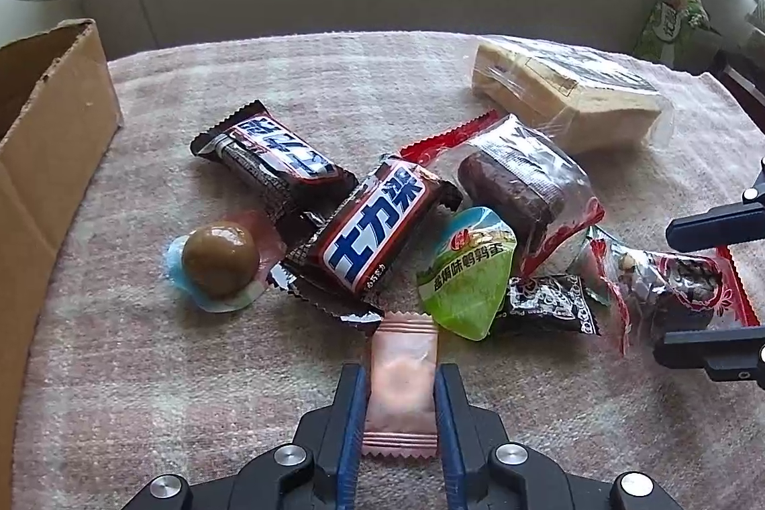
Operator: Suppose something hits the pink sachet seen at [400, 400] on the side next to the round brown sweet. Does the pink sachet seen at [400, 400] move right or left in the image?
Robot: right
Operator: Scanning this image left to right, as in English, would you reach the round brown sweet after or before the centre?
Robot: before
